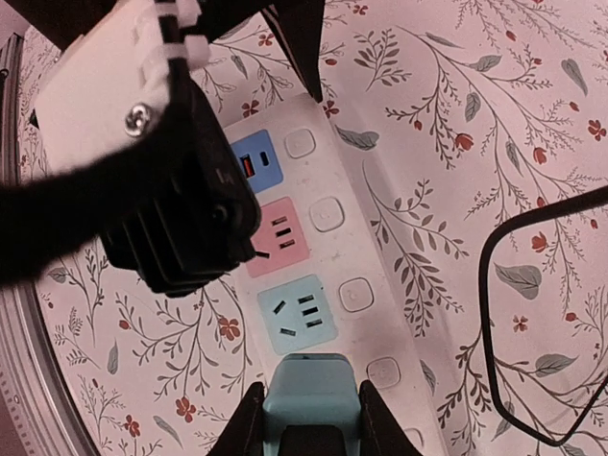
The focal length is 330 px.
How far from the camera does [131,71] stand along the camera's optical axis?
0.056 meters

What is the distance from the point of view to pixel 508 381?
0.506ft

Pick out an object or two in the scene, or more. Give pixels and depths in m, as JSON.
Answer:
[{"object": "teal plug", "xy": [311, 386], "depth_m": 0.080}]

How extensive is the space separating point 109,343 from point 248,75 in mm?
232

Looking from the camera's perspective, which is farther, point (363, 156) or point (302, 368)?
point (363, 156)

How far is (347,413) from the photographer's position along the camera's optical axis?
0.072m

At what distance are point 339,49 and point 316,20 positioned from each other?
4.39 inches

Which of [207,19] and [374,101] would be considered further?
[374,101]

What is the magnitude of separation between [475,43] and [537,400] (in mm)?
242

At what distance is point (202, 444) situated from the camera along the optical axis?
190mm

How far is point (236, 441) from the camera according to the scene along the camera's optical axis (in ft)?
0.203

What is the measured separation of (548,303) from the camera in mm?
155

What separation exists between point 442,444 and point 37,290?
36.2cm

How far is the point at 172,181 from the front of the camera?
0.199ft

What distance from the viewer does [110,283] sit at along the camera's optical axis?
0.731ft

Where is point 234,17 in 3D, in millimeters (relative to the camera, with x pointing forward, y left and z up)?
(92, 23, 70)

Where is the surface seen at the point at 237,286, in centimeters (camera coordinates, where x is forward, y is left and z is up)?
(16.7, 3.5, -3.1)

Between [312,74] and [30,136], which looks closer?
[312,74]
